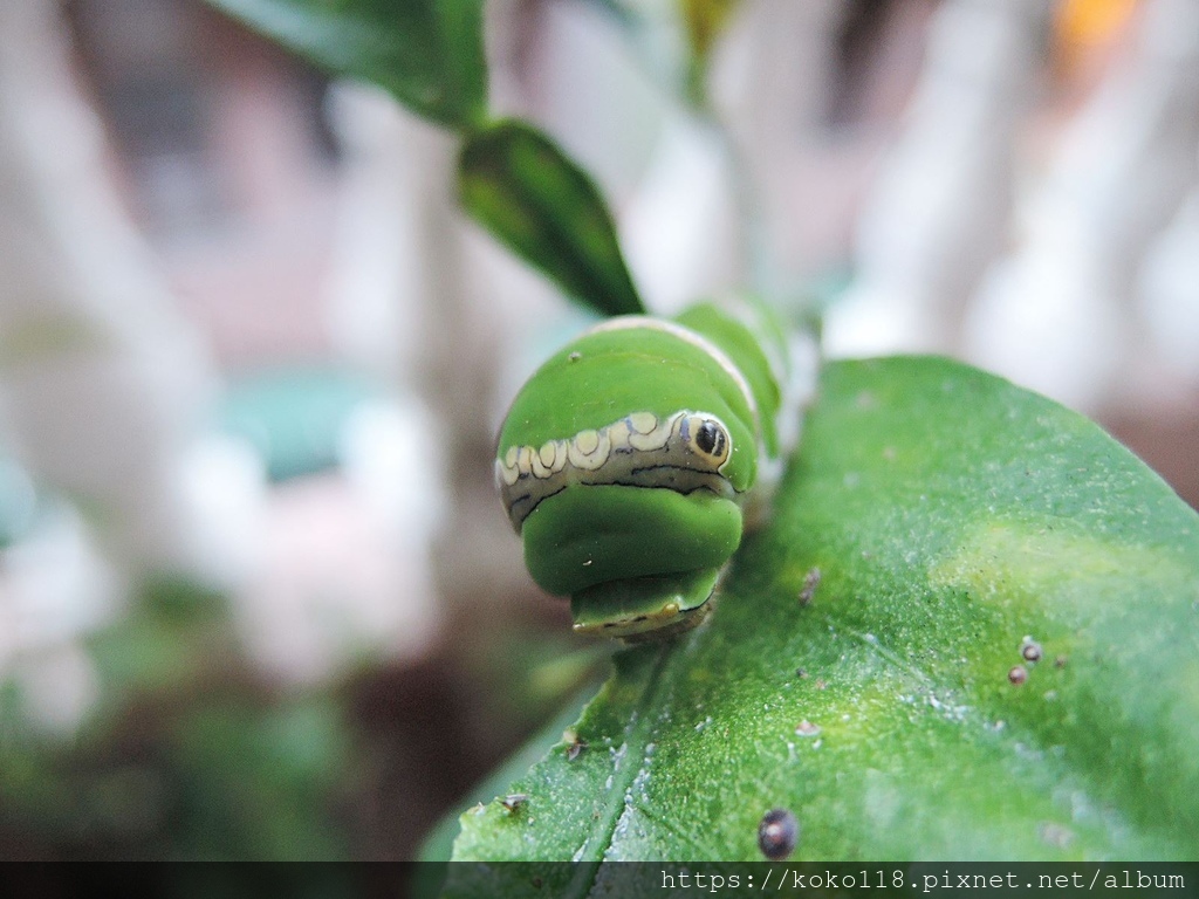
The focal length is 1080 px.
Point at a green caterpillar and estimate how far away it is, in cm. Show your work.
Pixel: (649, 460)
Endpoints: (564, 595), (747, 302)
Apparent span = √((747 - 564)² + (595 - 302)²) = 345 px
True span ≈ 1.6 cm
Depth = focal length × true span / apparent span = 1080 × 1.6 / 345 = 5.0 cm
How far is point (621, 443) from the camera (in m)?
0.049
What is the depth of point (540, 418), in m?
0.050
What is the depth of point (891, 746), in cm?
4.3
